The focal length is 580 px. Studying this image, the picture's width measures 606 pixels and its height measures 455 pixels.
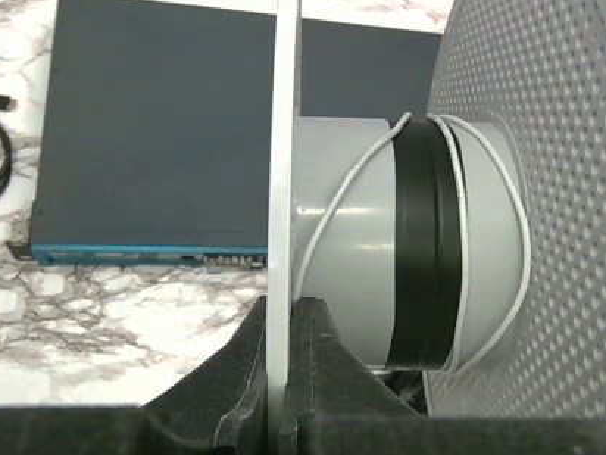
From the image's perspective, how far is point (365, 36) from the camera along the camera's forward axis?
0.681 meters

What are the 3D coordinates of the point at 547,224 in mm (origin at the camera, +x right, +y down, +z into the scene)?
(58, -1, 134)

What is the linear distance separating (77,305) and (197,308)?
0.356 feet

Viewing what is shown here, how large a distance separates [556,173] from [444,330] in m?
0.051

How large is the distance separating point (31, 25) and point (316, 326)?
2.114 ft

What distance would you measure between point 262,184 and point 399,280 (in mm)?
429

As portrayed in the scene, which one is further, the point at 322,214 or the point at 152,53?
the point at 152,53

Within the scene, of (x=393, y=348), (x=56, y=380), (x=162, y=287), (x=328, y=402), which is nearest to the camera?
(x=328, y=402)

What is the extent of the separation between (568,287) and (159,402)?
9.2 cm

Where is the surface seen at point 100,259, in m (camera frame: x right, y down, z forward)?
(-0.186, 0.030, 0.534)

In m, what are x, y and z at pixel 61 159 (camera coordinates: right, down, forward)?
(-0.222, -0.062, 0.535)

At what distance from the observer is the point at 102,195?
1.744 ft

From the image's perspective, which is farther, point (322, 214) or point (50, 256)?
point (50, 256)

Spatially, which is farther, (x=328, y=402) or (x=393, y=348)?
(x=393, y=348)

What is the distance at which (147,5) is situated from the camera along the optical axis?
0.627m

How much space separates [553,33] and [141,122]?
19.26 inches

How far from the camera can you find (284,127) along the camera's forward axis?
0.317 ft

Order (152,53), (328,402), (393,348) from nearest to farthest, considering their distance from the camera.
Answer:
(328,402), (393,348), (152,53)

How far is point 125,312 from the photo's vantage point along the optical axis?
53.6 centimetres

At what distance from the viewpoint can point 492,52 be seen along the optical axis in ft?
0.558

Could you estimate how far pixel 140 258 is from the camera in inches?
21.23

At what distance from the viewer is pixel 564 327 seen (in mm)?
126

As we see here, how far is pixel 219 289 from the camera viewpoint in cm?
56.5
